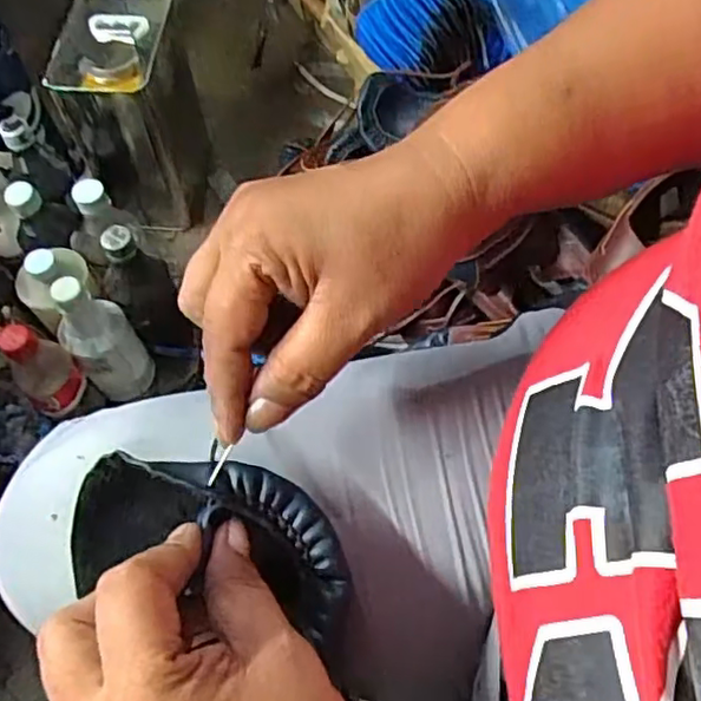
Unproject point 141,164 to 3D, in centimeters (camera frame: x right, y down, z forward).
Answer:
(-24.9, -22.1, 86.1)

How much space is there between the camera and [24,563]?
1.067ft

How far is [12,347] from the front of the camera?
2.105 feet

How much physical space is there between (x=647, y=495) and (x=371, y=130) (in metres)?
0.543

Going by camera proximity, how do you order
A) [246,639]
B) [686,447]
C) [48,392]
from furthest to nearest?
[48,392] → [246,639] → [686,447]

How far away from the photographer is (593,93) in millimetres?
254

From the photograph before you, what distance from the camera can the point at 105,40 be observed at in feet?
2.502

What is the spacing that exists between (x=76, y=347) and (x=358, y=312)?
0.543 meters

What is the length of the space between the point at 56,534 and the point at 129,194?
65.3cm

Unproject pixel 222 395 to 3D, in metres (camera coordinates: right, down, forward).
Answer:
(-0.046, 0.016, 0.259)

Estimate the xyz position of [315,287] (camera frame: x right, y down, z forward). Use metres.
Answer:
(-0.012, -0.022, 0.248)

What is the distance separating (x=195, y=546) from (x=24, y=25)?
56.95 inches

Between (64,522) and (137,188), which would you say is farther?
(137,188)

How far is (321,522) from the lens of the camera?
27.9 cm

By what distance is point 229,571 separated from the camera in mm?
252

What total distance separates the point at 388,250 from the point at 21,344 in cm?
50.6

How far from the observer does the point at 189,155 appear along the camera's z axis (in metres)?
0.943

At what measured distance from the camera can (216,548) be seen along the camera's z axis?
259 millimetres

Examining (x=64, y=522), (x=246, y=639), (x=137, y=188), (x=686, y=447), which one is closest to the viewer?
(x=686, y=447)

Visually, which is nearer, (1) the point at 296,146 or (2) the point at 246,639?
(2) the point at 246,639

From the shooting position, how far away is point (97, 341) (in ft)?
2.349

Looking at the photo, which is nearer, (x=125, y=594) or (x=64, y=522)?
(x=125, y=594)

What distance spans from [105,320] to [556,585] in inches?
23.47
